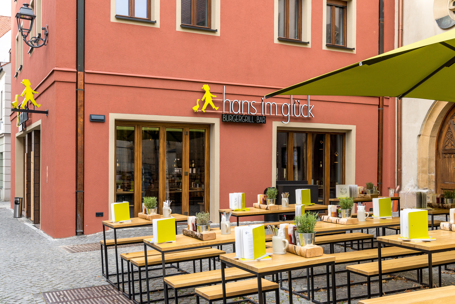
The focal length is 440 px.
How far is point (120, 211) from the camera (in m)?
5.32
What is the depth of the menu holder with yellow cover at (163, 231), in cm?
406.6
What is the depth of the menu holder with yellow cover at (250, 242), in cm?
324.4
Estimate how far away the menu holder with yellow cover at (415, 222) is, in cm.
389.1
